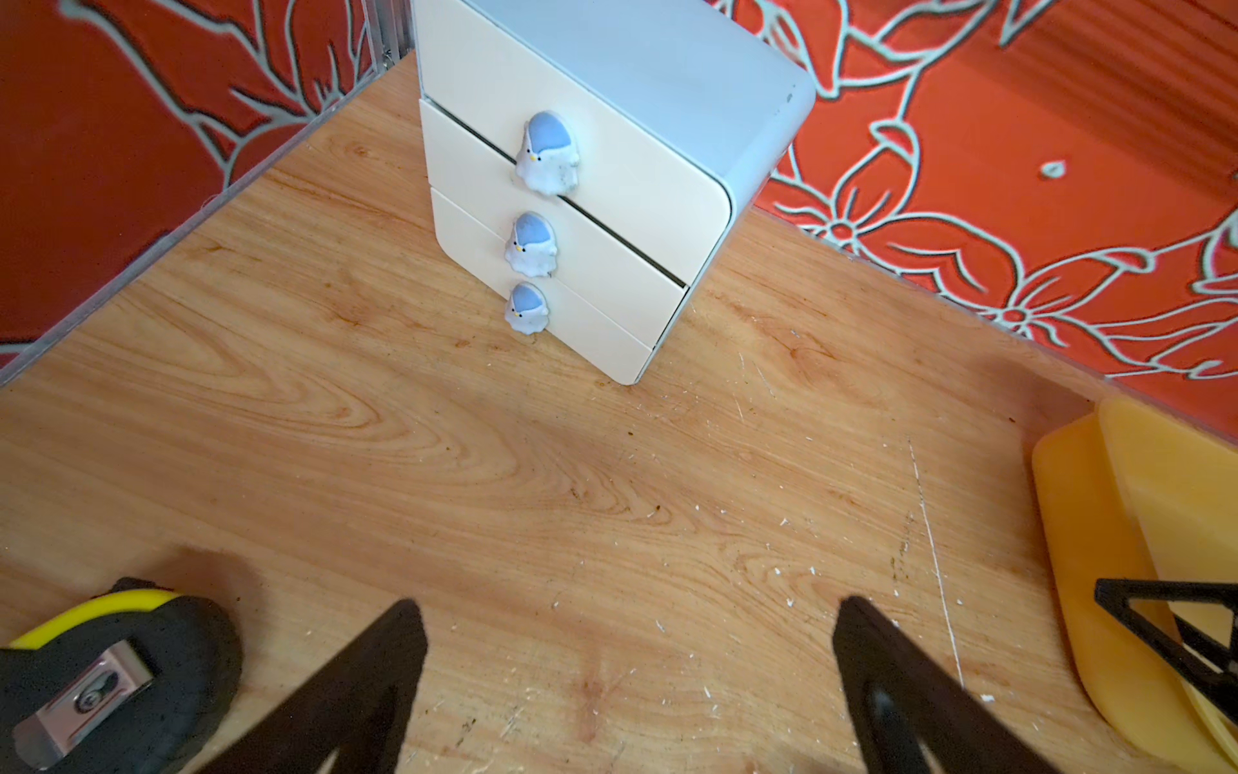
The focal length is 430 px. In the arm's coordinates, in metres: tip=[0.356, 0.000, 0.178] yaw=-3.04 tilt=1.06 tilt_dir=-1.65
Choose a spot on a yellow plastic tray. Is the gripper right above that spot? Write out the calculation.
Yellow plastic tray: pixel (1137, 482)
Spot straight below the gripper: (534, 649)
Offset right in the picture ≈ 0.407 m
Offset up in the picture ≈ 0.094 m
Picture right, in the arm's axes = (cos(yaw), sin(yaw)) = (cos(-3.04), sin(-3.04)) = (-0.995, -0.101)
Picture up, in the arm's axes = (-sin(yaw), cos(yaw)) = (0.101, -0.995)
Move = offset right × picture right + offset up × picture up = 0.407 × (-0.995, -0.101) + 0.094 × (0.101, -0.995) = (-0.395, -0.135) m
Target = tip + move = (0.356, 0.000) + (-0.395, -0.135) = (-0.039, -0.135) m
Length of the move = √((-0.395)² + (-0.135)²) = 0.417 m
Lined up (within 0.02 m)? 0.417 ≥ 0.02, so no
